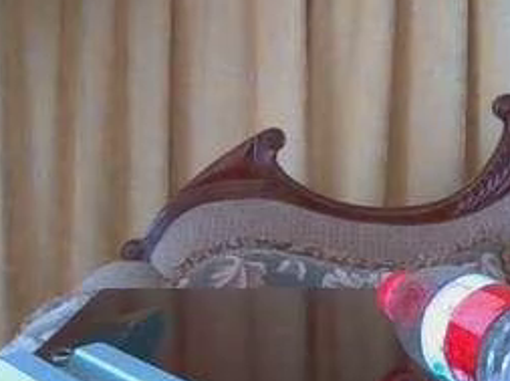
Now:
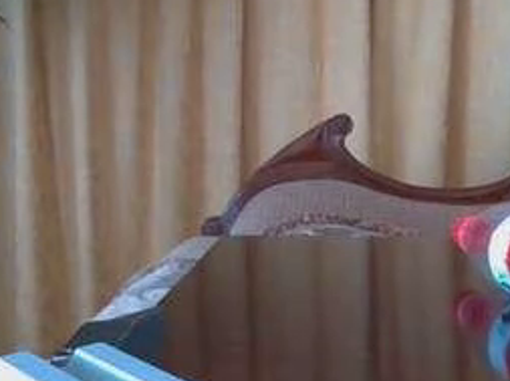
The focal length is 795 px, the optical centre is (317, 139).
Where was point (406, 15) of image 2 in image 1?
[344, 21]
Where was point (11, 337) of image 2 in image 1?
out of view
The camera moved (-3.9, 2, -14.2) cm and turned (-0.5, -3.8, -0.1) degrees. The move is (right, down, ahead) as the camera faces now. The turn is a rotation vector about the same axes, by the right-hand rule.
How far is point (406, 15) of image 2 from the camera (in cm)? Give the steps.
In image 1: (344, 21)
Lens distortion: small
With the camera's turn undone = (344, 21) rotated by (0.5, 3.8, 0.1) degrees = (397, 13)
Parallax in x = 397 - 406 = -9 px, too small to triangulate
Depth by eye ≈ 246.3 cm
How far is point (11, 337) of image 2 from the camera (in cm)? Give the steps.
In image 1: out of view, so can't triangulate
Depth by eye ≈ 245.6 cm
